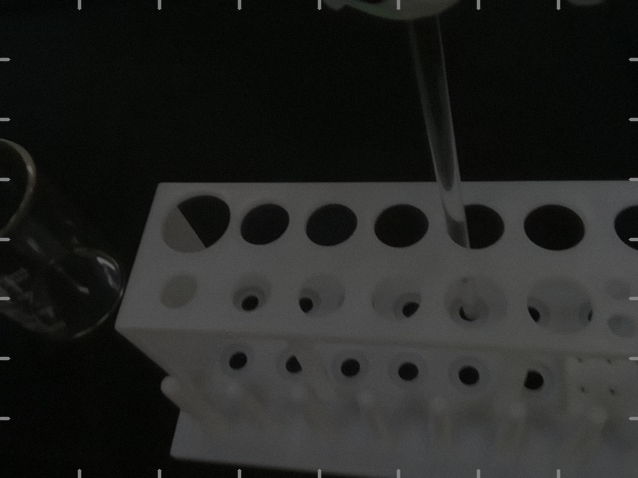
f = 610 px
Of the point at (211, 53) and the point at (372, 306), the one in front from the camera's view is the point at (372, 306).
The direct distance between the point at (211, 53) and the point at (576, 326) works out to 309 mm.
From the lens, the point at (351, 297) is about 228 mm away.
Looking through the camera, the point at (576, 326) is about 288 mm away.
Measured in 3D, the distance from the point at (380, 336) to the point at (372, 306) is 14 mm.
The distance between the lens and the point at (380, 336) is 218 mm.
